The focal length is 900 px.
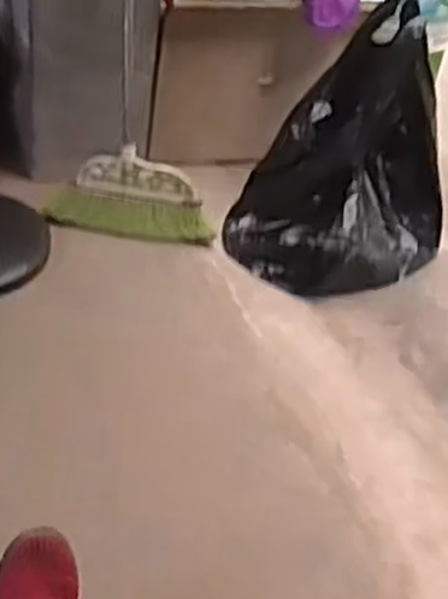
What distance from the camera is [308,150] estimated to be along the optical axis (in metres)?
1.955

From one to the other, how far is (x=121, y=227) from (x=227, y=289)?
11.60 inches

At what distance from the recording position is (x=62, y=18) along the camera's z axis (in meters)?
1.811

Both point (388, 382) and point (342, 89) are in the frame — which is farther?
point (342, 89)

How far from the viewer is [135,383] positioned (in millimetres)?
1536

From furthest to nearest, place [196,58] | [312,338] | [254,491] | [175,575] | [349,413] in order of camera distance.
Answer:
[196,58] → [312,338] → [349,413] → [254,491] → [175,575]

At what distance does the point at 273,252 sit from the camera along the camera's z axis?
1925 millimetres

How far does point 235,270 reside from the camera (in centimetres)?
190.3

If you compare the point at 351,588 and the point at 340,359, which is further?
the point at 340,359

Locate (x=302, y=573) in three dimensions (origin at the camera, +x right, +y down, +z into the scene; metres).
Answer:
(0.108, 0.376, 1.241)

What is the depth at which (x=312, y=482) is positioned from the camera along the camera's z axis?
1419mm

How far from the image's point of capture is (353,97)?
6.079ft

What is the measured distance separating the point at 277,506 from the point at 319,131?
2.915ft

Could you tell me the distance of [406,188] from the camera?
2.006m

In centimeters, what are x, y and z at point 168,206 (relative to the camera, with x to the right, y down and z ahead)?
(-12.1, -20.1, 194.1)

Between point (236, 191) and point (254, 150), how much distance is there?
220mm

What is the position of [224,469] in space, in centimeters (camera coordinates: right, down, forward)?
(0.1, 26.7, 141.8)

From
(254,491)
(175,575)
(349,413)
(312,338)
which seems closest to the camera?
(175,575)

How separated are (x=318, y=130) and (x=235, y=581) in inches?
41.25

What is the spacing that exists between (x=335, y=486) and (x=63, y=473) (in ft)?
1.419

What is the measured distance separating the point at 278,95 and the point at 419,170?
0.468 m

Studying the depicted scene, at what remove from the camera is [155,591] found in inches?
46.02

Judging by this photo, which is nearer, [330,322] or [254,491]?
[254,491]
